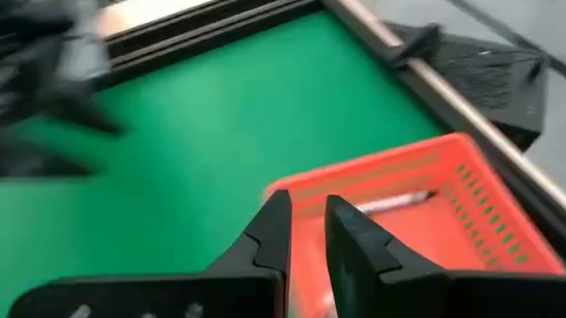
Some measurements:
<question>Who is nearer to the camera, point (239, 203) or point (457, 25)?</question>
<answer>Point (239, 203).</answer>
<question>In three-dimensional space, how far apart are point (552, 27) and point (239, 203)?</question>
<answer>Approx. 199.3 cm.</answer>
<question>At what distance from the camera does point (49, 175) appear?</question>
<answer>Approx. 20.7 cm.</answer>
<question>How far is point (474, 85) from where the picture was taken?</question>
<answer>Approx. 70.0 cm.</answer>
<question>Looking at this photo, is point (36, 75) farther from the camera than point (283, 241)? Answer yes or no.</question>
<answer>Yes.</answer>
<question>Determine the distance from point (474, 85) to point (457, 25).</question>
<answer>Approx. 121.1 cm.</answer>
